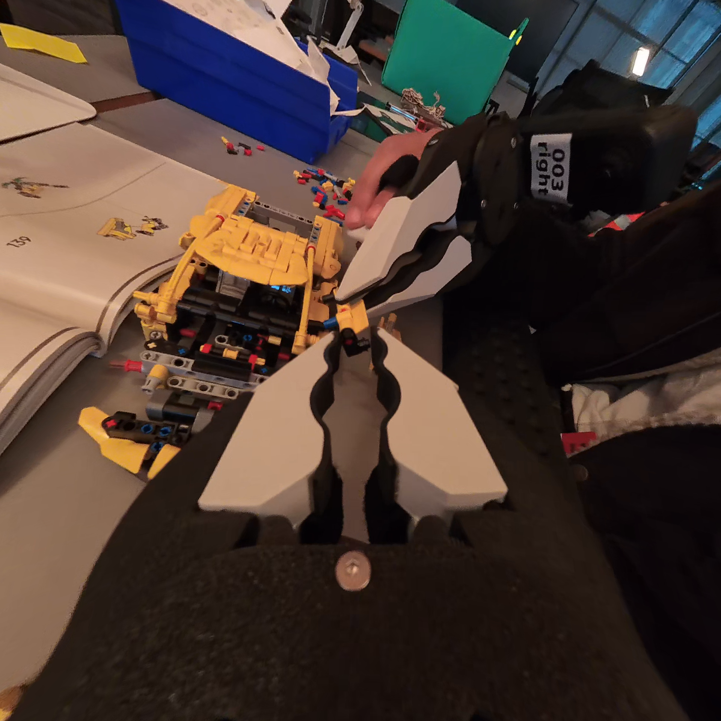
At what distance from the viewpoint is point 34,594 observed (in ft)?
0.404

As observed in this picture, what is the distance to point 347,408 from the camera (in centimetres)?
22.9

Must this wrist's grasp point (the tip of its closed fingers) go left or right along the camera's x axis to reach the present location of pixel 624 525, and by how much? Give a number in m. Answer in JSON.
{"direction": "right", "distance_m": 0.208}

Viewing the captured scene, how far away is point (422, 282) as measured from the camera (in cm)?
18.3

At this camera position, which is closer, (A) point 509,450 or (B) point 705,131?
(A) point 509,450

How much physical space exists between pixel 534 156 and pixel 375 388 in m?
0.191

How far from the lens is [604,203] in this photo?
0.169m

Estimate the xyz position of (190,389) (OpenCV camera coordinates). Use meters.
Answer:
(-0.098, 0.017, 0.175)

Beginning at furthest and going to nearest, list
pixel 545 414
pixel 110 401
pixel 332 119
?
pixel 332 119, pixel 545 414, pixel 110 401

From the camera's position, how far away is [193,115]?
437mm

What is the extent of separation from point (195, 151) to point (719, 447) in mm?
588

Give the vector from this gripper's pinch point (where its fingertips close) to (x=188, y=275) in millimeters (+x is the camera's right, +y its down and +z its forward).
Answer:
(-129, -49, 74)

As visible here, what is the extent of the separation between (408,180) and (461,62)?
130.8 cm

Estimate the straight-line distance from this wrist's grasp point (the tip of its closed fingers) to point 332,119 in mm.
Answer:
557

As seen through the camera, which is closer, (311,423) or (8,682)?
(311,423)

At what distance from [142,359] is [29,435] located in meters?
0.062

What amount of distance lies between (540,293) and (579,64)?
708.3 centimetres

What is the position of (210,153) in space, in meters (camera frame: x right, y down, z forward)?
(-0.191, -0.265, 0.387)

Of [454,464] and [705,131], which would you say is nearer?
[454,464]

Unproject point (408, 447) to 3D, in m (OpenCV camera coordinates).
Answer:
(0.012, 0.022, 0.076)

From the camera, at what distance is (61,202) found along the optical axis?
0.802 feet

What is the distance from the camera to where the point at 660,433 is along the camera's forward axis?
0.836 ft

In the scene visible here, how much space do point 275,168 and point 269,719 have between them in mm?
512

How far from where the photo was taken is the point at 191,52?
39.1 centimetres

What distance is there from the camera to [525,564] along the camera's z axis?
54mm

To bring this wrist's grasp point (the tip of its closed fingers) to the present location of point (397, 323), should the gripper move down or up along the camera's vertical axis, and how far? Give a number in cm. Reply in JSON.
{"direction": "up", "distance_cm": 2.4}

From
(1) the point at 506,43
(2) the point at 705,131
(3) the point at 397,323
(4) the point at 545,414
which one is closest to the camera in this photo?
(4) the point at 545,414
